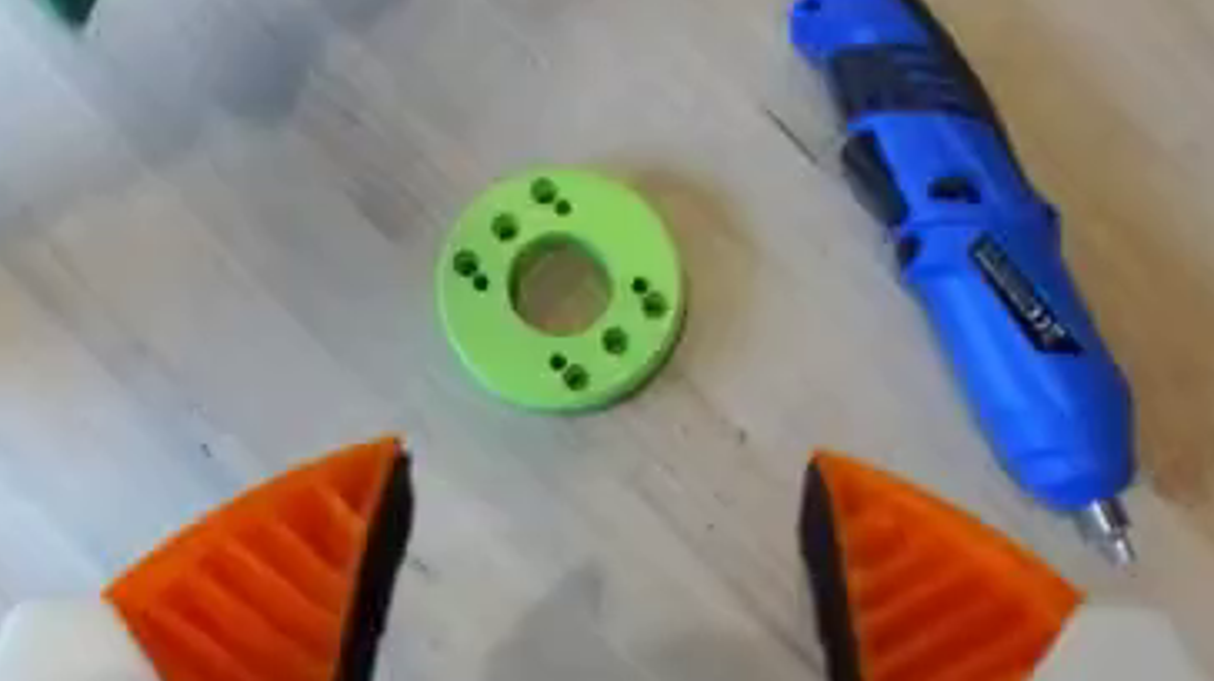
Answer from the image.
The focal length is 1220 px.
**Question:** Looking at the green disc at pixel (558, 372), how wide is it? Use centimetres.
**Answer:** It measures about 8.7 cm.

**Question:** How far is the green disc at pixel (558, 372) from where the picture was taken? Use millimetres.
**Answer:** It's about 432 mm away.

